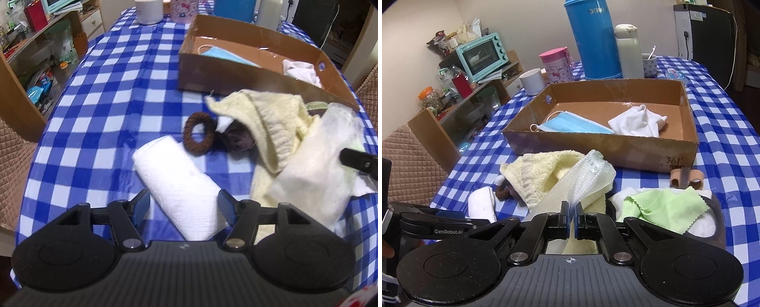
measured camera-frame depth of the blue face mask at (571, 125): 0.381 meters
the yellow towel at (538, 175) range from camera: 0.228 meters
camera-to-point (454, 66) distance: 0.802 meters
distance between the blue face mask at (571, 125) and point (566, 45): 1.027 meters
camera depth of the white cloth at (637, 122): 0.269 meters
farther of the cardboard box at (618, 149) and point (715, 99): point (715, 99)
